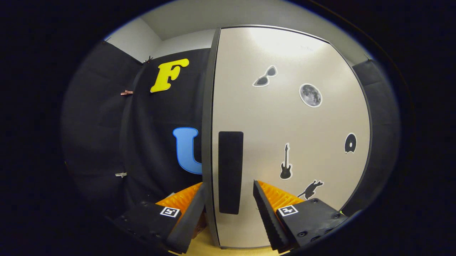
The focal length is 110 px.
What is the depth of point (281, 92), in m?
0.154
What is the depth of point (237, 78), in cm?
16.5
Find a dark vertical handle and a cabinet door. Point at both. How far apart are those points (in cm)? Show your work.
Dark vertical handle: at (230, 172), depth ≈ 15.1 cm
Cabinet door: at (292, 142), depth ≈ 14.7 cm
Gap across the image ≈ 10.1 cm
Depth gap = 15.1 − 14.7 = 0.4 cm
Distance = √(gap across the image² + depth gap²) = √(10.1² + 0.4²) = 10.1 cm
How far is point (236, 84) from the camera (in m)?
0.165
